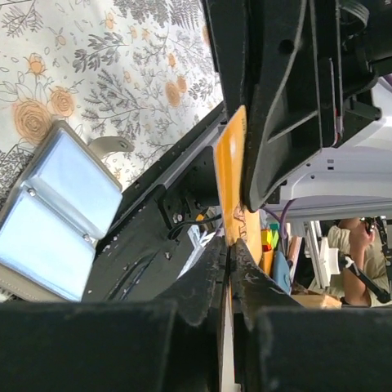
Measured from the fingertips, the card at (231, 175) is 1.2 inches away.
